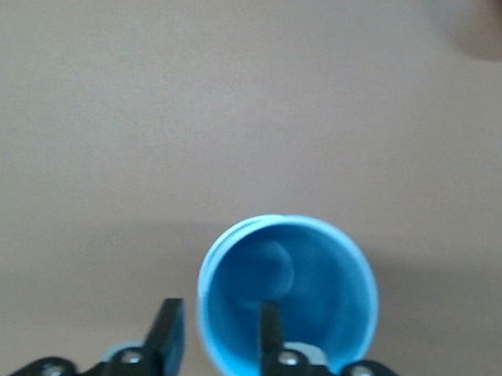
Is the blue cup inside 24 cm of the manipulator's finger tips? (yes/no) Yes
